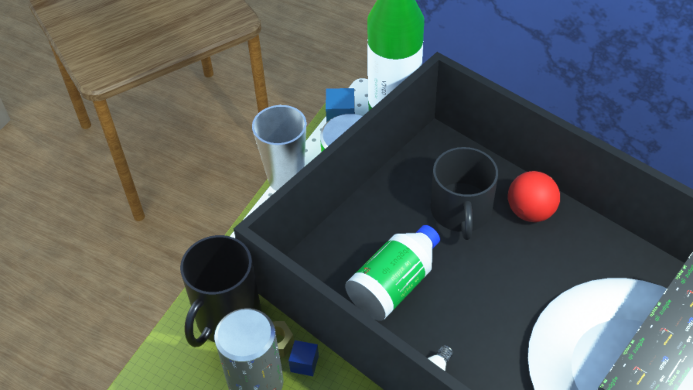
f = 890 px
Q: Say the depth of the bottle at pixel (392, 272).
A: 107.5 centimeters or so.
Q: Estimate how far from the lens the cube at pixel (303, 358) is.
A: Estimated at 104.9 centimeters.
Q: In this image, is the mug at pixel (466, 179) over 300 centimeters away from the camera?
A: No
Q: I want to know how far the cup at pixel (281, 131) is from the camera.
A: Maybe 122.2 centimeters.
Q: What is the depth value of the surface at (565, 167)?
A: The depth is 118.9 centimeters.
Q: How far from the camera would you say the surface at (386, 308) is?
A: It's roughly 106.7 centimeters from the lens.
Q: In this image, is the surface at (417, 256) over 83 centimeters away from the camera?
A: Yes
